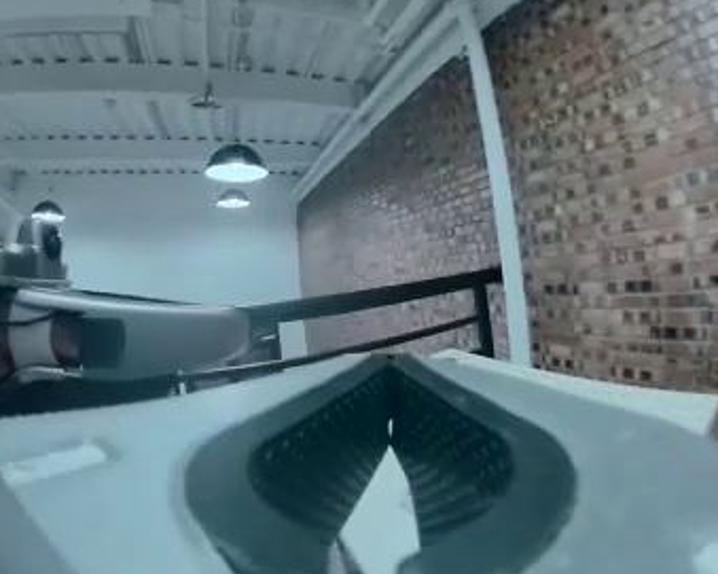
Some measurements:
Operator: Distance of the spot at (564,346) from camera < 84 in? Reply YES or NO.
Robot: YES
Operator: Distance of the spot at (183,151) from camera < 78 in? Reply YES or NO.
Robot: NO
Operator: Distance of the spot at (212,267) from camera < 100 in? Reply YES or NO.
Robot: NO
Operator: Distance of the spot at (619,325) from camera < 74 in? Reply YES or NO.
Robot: YES
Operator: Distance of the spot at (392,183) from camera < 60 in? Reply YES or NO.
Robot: NO
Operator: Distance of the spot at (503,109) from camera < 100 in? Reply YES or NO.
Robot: YES
